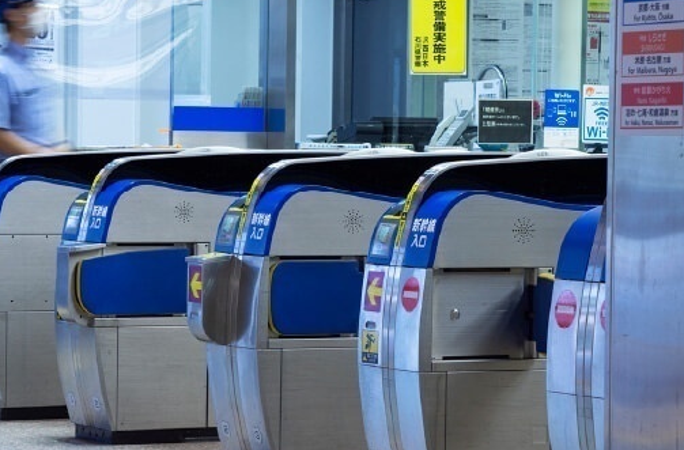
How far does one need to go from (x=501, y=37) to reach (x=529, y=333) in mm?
7278

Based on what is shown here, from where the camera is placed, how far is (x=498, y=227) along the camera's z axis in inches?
302

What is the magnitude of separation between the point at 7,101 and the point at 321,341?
4.21m

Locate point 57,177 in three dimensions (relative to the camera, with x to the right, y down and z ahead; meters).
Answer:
(-1.60, -0.27, 11.07)

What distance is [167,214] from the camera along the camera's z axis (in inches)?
382

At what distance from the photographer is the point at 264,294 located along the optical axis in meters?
8.49

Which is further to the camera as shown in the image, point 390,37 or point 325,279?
point 390,37

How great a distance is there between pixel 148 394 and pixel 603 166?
2.82m

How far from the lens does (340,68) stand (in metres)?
14.9

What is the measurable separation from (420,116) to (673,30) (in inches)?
399

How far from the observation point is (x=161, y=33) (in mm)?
12768

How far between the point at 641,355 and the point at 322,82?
406 inches

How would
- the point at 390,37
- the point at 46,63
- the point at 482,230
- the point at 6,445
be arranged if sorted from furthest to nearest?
the point at 390,37 > the point at 46,63 > the point at 6,445 > the point at 482,230

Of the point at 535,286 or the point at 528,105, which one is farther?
the point at 528,105

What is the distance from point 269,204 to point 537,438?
62.5 inches

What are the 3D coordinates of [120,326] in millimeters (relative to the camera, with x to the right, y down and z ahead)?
(-1083, 498, 9589)

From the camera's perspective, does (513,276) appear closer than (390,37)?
Yes

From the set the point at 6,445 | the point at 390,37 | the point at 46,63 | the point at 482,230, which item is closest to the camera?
the point at 482,230

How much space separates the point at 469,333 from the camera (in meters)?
7.71

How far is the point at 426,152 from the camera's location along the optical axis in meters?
8.85

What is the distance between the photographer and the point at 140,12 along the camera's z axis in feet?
41.5

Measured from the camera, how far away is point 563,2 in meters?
14.9

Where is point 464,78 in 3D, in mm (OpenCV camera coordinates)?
(917, -1100, 14753)
